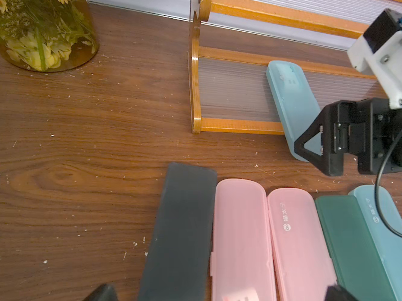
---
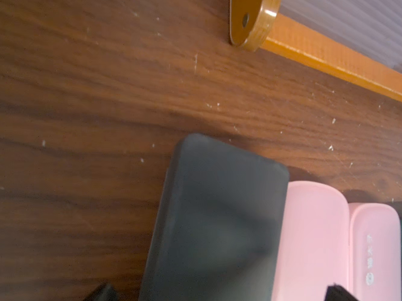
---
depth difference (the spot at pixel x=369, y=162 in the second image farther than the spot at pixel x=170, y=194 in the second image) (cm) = 9.0
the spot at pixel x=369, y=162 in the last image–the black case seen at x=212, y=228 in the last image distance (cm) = 19.4
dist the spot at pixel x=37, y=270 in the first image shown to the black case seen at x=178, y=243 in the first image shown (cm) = 15.0
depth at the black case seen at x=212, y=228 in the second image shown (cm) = 10.0
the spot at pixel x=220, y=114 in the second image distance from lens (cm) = 14.2
